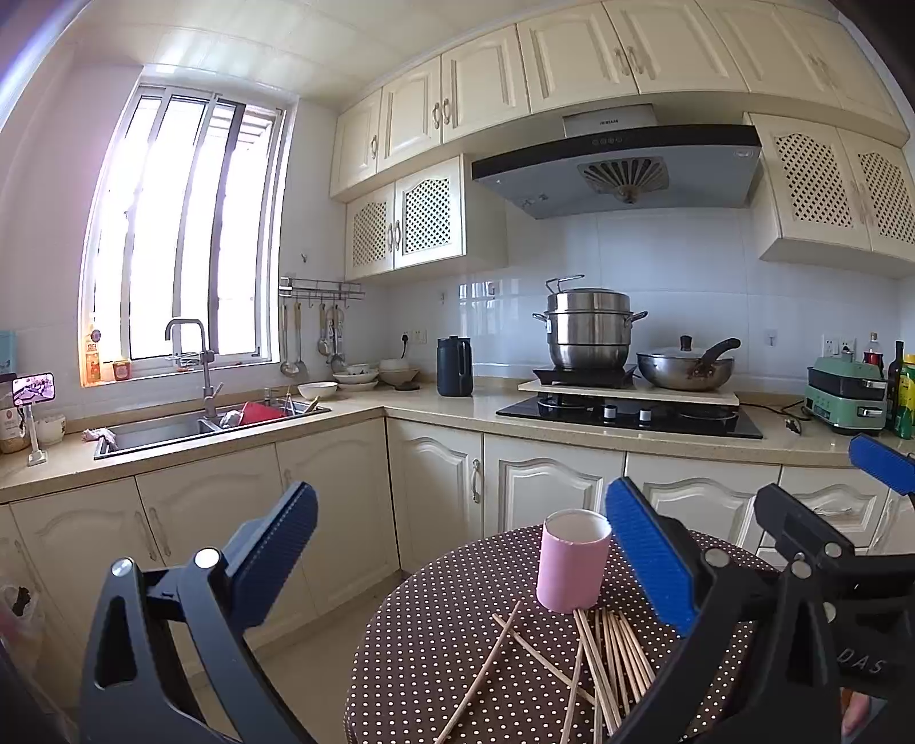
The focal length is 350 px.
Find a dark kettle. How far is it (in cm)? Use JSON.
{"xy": [456, 360], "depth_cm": 132.5}
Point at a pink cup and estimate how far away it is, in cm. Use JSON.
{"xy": [567, 582], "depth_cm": 32.4}
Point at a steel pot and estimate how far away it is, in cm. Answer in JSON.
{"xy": [684, 368], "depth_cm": 76.5}
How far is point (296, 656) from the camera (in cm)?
80.3
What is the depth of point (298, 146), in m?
1.333
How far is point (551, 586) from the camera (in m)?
0.332
